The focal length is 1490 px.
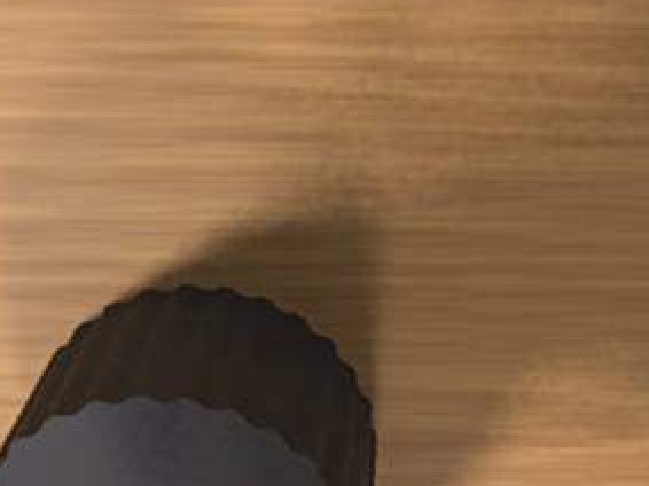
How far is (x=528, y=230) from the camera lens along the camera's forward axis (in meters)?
0.182

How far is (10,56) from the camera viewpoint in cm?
17.9

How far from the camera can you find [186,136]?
181 mm

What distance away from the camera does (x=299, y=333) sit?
7.21 inches

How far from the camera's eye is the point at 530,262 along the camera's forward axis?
0.183 meters

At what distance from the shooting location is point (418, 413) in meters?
0.192

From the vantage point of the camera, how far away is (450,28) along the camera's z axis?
174 millimetres

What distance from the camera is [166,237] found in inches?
7.30

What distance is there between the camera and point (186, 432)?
15.9cm
